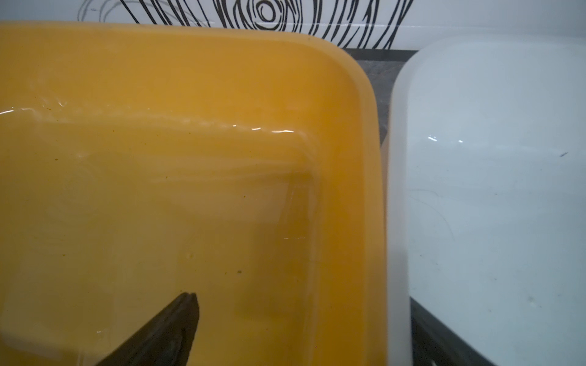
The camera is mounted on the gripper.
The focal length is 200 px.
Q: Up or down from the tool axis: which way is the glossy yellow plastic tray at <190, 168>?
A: Move up.
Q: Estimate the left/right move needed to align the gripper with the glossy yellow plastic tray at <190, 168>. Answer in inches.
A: From here, 3.3 in left.
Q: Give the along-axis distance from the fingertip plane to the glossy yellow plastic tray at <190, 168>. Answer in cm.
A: Something like 9.6 cm.
